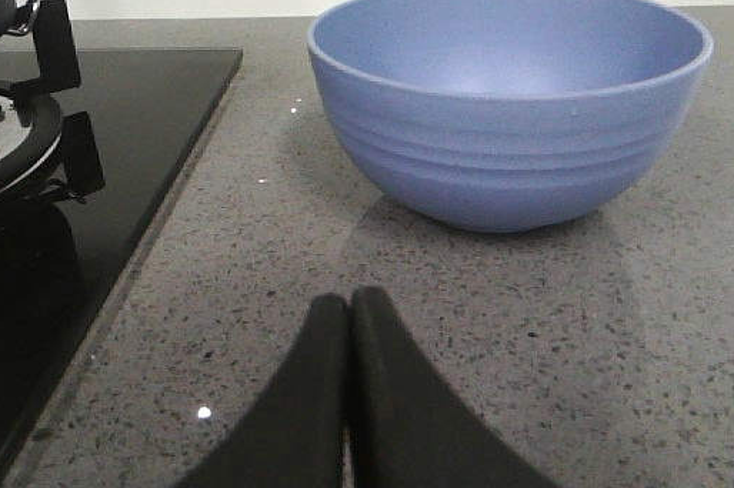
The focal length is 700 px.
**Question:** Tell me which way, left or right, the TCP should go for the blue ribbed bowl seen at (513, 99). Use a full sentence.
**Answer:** To grasp the blue ribbed bowl seen at (513, 99), the jaws have to slide right.

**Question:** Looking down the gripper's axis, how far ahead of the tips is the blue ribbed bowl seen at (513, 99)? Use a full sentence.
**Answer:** The axial distance from the jaws to the blue ribbed bowl seen at (513, 99) is 0.098 metres.

